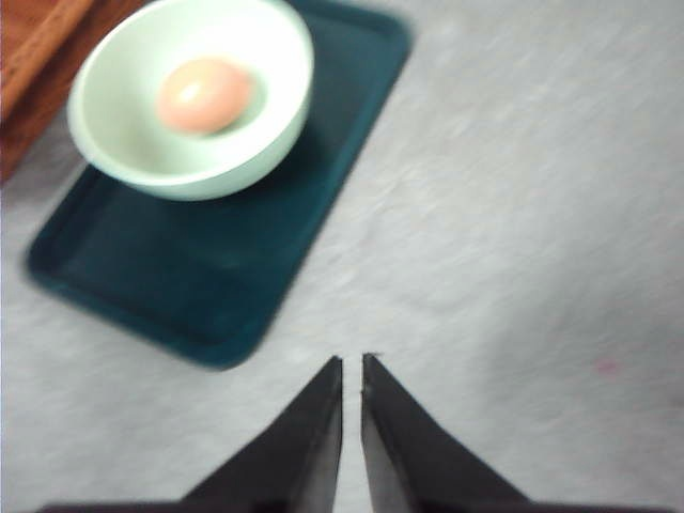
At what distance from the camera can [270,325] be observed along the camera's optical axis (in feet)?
0.91

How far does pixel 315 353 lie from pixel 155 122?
177 mm

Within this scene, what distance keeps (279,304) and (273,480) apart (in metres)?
0.21

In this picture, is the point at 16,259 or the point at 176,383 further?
the point at 16,259

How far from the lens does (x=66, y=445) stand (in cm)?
26.3

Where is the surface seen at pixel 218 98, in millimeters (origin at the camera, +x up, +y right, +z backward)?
(93, -79, -288)

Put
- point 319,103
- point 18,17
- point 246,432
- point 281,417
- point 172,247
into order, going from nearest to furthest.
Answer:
point 281,417, point 246,432, point 172,247, point 319,103, point 18,17

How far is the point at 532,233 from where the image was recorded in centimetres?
28.6

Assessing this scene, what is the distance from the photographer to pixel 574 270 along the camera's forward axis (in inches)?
10.84

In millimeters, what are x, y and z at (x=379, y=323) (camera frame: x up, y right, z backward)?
(-39, 16, -274)

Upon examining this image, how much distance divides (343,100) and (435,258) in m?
0.13

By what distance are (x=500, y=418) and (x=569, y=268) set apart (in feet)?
0.31

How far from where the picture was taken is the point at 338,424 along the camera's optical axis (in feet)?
0.34

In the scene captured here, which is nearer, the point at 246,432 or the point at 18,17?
the point at 246,432

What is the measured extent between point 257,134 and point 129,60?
0.272 feet

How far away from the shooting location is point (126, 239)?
30.4 cm

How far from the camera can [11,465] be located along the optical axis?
26.1 centimetres

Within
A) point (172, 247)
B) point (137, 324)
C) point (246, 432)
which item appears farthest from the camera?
point (172, 247)

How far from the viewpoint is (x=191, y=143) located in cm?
31.5

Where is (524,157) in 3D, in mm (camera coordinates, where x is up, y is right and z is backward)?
(61, 109, -305)

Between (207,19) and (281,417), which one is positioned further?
(207,19)

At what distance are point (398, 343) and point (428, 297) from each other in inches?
1.25

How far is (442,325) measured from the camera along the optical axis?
270 millimetres
